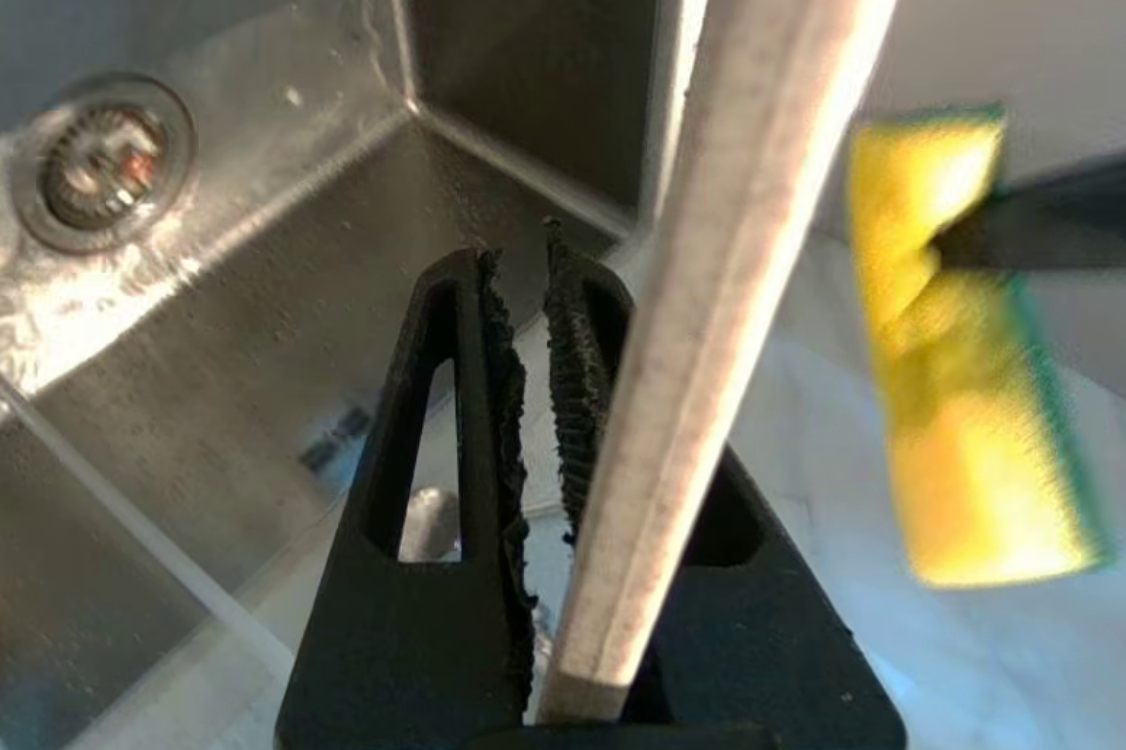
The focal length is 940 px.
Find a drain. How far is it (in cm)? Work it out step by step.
Pixel: (105, 150)
Opposite edges: (26, 224), (177, 99)
Size in the image = √((177 − 26)² + (224 − 99)²) = 196 px
Physical size ≈ 11.4 cm
Distance = focal length × physical size ÷ size in the image = 940 × 11.4 ÷ 196 = 54.7 cm
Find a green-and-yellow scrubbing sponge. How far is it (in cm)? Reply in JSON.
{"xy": [994, 501], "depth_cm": 17.0}
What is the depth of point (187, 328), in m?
0.615
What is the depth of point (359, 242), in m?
0.654
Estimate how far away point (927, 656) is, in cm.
55.4
